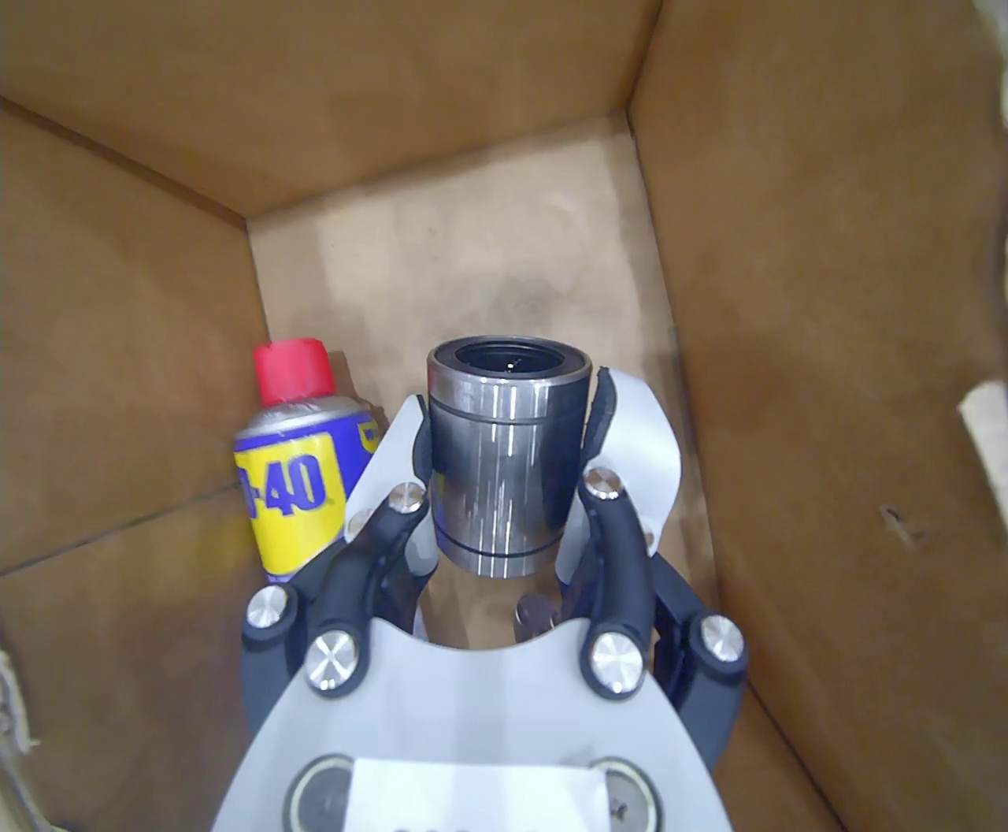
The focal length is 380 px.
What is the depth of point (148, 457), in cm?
13.6
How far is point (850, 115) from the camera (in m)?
0.063
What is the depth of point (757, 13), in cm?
7.5
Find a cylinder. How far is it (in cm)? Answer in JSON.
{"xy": [509, 403], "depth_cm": 9.8}
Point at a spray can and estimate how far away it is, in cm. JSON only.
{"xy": [302, 455], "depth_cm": 15.4}
